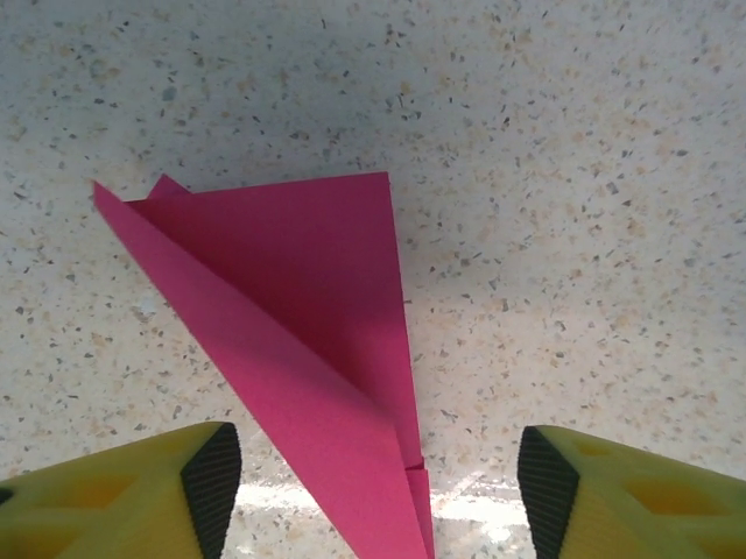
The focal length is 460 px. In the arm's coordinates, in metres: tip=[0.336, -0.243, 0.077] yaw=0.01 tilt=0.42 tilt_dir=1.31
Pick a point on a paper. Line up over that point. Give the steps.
Paper: pixel (278, 274)
Going straight down, the gripper lands at: (364, 389)
Gap right in the picture ≈ -0.025 m
Gap up in the picture ≈ 0.032 m
Picture right, in the arm's axes = (cos(yaw), sin(yaw)) = (cos(0.01), sin(0.01)) = (1.000, 0.010)
Picture up, in the arm's axes = (-sin(yaw), cos(yaw)) = (-0.010, 1.000)
Move = gap right × picture right + gap up × picture up = -0.025 × (1.000, 0.010) + 0.032 × (-0.010, 1.000) = (-0.025, 0.032) m
Goal = tip + move = (0.336, -0.243) + (-0.025, 0.032) = (0.311, -0.211) m
Distance to move = √((-0.025)² + 0.032²) = 0.041 m
Lined up before moving (within 0.02 m)? 0.041 ≥ 0.02, so no
